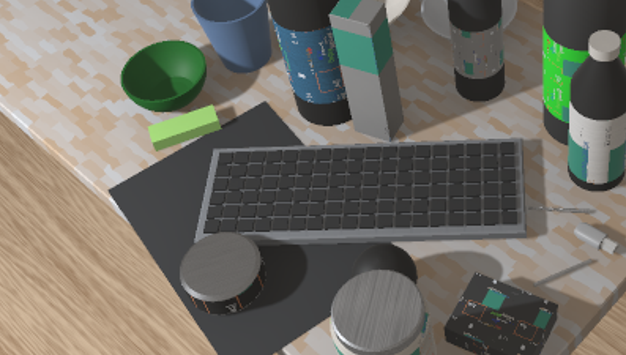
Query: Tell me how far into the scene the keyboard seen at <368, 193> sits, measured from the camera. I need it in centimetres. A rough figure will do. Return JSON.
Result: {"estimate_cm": 110}
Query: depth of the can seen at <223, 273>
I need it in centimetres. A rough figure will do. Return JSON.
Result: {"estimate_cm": 105}
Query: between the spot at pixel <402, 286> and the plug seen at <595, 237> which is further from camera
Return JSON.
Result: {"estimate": "plug seen at <595, 237>"}
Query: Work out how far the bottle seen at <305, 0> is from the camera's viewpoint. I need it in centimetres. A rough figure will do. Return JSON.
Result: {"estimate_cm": 104}
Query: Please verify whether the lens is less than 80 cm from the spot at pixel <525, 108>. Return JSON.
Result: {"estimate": false}
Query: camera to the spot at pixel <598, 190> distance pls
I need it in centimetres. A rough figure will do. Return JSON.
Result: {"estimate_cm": 106}
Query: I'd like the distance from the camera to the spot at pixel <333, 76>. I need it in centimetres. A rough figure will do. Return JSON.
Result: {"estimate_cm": 113}
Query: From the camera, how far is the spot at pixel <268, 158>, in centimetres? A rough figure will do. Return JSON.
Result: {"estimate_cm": 115}
